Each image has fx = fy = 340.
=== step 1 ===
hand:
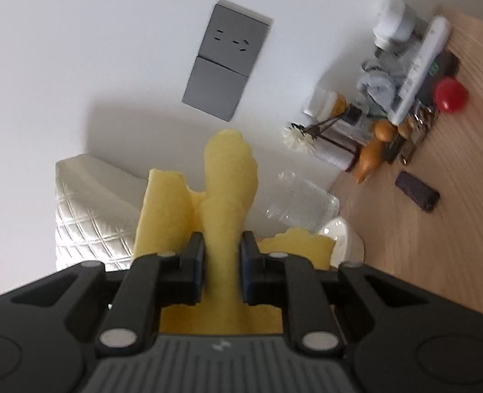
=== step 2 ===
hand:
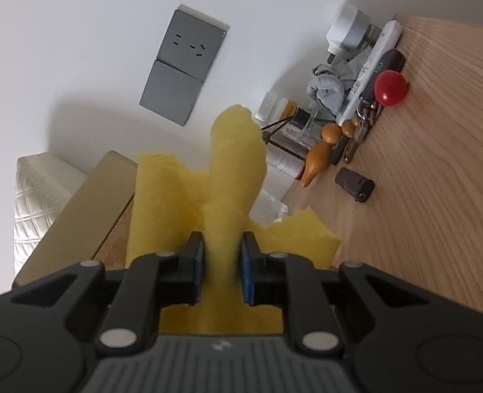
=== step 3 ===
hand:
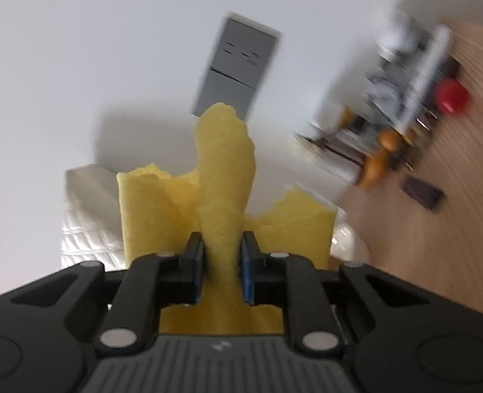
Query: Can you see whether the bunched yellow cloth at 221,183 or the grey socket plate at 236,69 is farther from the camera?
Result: the grey socket plate
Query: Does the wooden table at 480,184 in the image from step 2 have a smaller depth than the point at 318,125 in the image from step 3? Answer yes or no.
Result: yes
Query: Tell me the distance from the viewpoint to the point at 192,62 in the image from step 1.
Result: 488 mm
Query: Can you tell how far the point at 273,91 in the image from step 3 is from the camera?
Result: 498 mm
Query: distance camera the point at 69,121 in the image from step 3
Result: 620 mm
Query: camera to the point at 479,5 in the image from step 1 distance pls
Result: 339 mm
